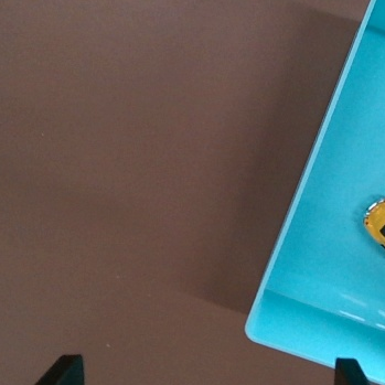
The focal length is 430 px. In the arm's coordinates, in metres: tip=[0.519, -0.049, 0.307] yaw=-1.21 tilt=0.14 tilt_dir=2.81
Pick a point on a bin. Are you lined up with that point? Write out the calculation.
Bin: pixel (310, 211)
Going straight down, the gripper lands at: (254, 202)
Gap right in the picture ≈ 0.062 m
Gap up in the picture ≈ -0.009 m
Picture right, in the arm's axes = (cos(yaw), sin(yaw)) = (cos(-1.21), sin(-1.21)) = (0.353, -0.936)
Picture up, in the arm's axes = (-sin(yaw), cos(yaw)) = (0.936, 0.353)
Move = gap right * picture right + gap up * picture up = 0.062 * (0.353, -0.936) + (-0.009) * (0.936, 0.353) = (0.013, -0.061) m
Target = tip + move = (0.519, -0.049) + (0.013, -0.061) = (0.532, -0.110) m
Distance to move = sqrt(0.013^2 + (-0.061)^2) = 0.062 m
Lined up (within 0.02 m)? 0.062 >= 0.02, so no
